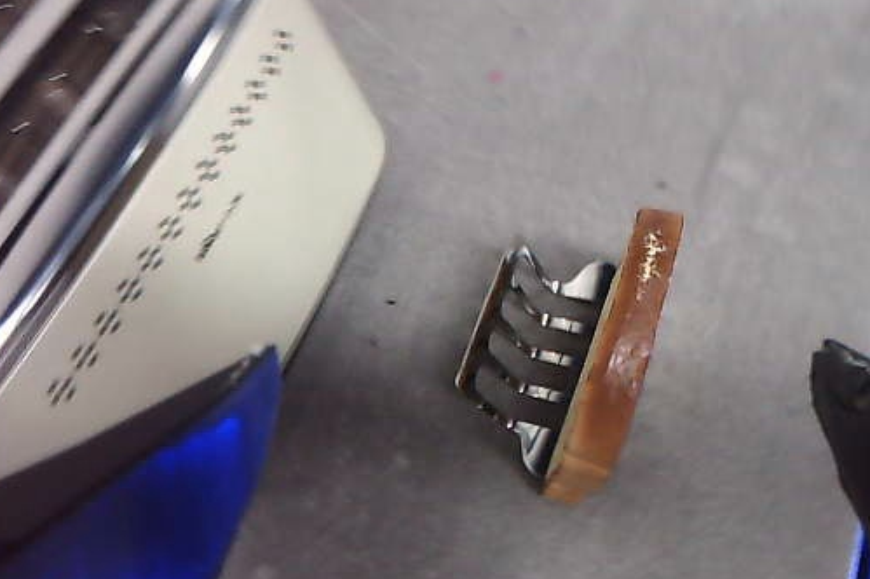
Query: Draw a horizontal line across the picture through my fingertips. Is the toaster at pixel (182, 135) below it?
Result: No.
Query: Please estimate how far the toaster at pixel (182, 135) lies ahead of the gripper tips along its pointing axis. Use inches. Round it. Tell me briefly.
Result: Close to 7 inches.
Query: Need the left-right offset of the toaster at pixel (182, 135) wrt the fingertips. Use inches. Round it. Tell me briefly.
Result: Maybe 5 inches to the left.
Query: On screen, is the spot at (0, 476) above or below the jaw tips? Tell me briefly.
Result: In the photo, the spot at (0, 476) is below the jaw tips.
